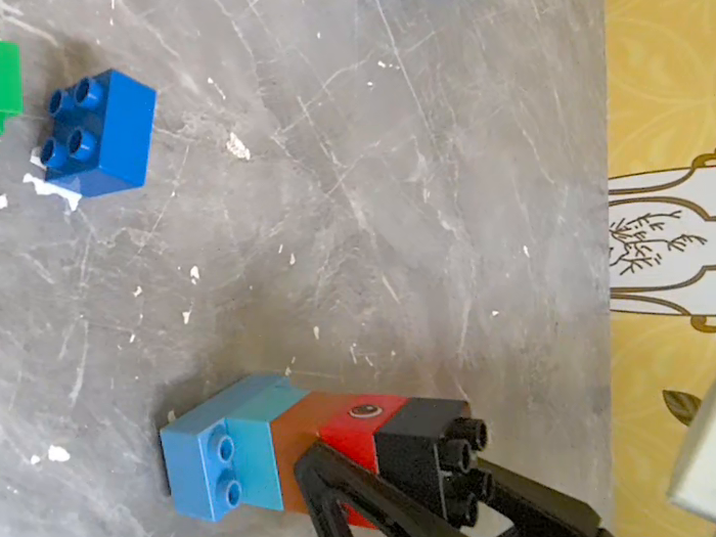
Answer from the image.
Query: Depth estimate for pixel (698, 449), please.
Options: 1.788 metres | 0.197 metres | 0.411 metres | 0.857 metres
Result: 0.197 metres
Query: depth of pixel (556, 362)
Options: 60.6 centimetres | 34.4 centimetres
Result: 60.6 centimetres
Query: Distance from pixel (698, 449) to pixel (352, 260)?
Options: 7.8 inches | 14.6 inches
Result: 7.8 inches
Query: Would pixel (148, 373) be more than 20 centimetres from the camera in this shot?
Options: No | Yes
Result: Yes
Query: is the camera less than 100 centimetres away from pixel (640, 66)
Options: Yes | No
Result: Yes
